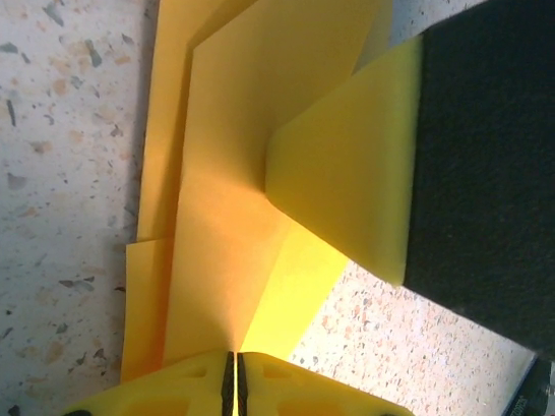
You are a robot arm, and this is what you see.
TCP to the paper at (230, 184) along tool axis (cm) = 2
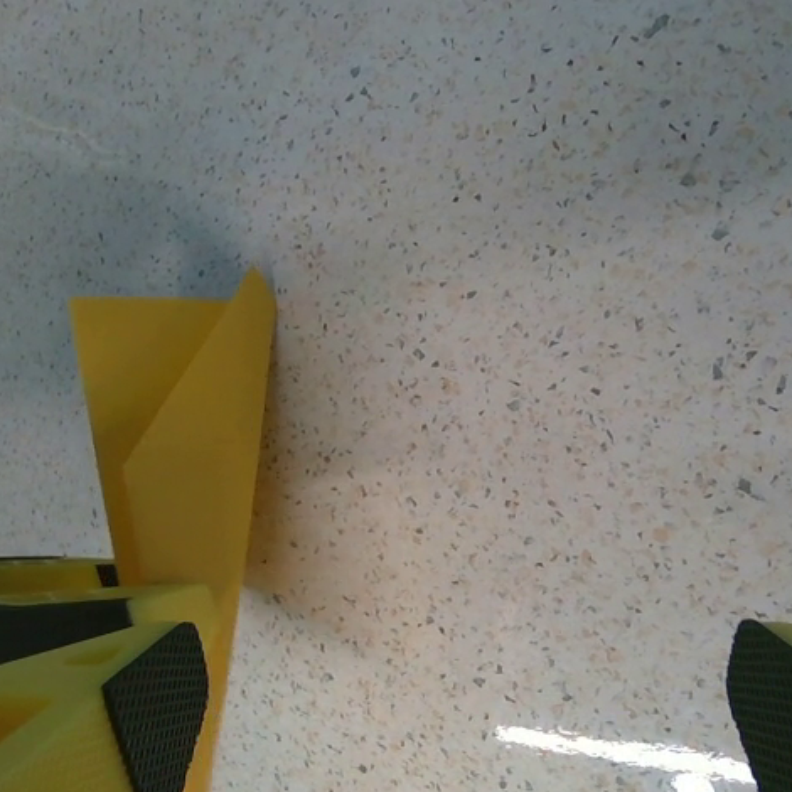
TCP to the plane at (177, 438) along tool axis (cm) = 12
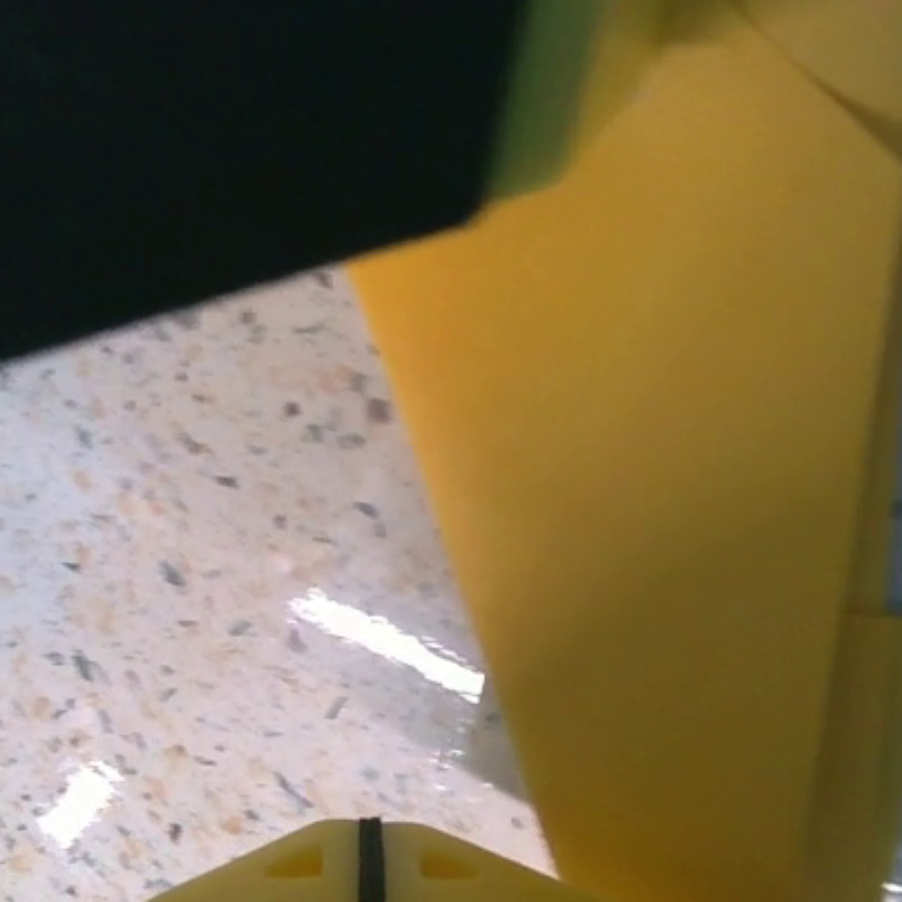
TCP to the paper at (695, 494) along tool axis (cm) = 1
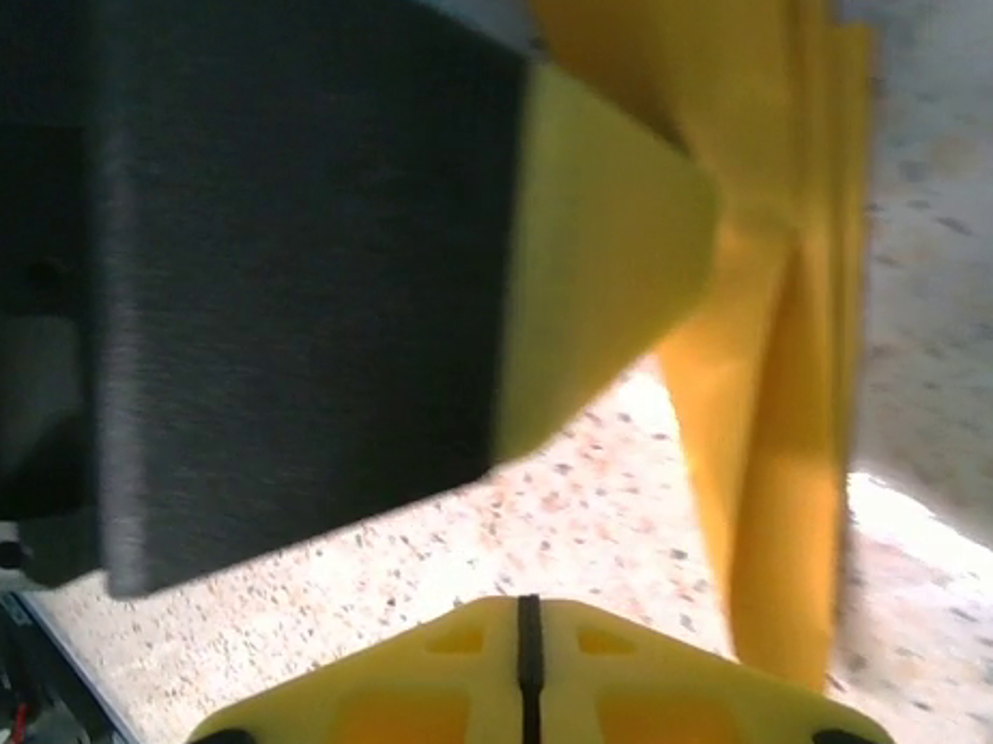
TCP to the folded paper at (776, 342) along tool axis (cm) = 3
